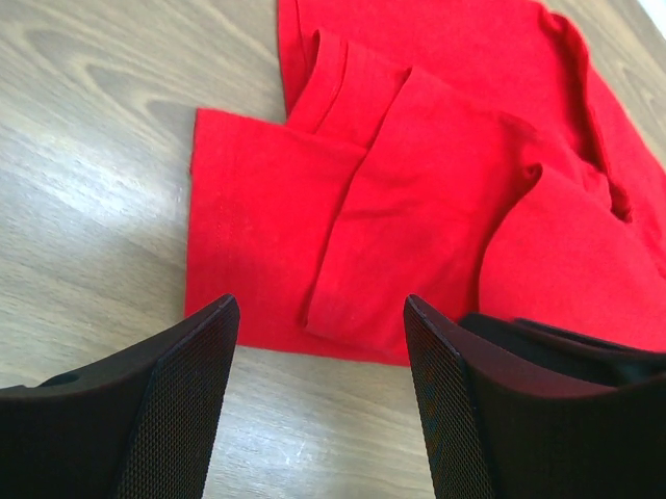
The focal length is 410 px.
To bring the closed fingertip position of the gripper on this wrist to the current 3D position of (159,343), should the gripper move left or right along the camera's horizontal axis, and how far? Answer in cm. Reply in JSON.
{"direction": "left", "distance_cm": 3.6}

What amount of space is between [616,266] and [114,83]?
0.337 meters

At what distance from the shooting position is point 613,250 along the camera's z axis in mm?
290

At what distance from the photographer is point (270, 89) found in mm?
214

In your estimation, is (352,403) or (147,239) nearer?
(147,239)

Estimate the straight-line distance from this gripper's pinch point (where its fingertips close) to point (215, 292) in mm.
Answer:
74

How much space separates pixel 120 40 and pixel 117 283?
111 millimetres

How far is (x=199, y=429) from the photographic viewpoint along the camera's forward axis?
0.109m

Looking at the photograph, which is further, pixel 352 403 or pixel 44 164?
pixel 352 403

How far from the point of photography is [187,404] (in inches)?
3.98

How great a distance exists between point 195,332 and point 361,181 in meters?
0.146

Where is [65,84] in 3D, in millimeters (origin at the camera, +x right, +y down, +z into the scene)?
(-117, -74, 175)

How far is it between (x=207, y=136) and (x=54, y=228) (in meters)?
0.078

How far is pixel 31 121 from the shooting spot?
0.558 ft

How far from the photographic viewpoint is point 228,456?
208mm

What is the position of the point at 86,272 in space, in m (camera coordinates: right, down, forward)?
(-0.111, 0.008, 0.180)

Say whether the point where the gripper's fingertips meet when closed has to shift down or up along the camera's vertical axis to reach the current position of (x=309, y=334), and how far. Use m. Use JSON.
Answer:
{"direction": "down", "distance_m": 0.025}

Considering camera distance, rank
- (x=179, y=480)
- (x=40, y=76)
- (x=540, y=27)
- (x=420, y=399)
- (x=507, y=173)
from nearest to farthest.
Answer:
(x=179, y=480) < (x=420, y=399) < (x=40, y=76) < (x=507, y=173) < (x=540, y=27)

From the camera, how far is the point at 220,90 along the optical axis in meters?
0.203

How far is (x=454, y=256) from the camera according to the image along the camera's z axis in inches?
10.07

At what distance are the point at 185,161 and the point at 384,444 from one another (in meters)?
0.199

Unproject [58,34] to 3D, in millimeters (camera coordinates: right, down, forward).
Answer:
(-119, -94, 173)

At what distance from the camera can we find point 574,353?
0.166 metres

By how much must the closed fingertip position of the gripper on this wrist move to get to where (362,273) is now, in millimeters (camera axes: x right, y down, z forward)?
(22, -8, 81)

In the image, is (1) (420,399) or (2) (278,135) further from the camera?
(2) (278,135)

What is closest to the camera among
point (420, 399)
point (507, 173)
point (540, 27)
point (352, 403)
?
point (420, 399)

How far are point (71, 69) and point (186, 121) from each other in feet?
0.166
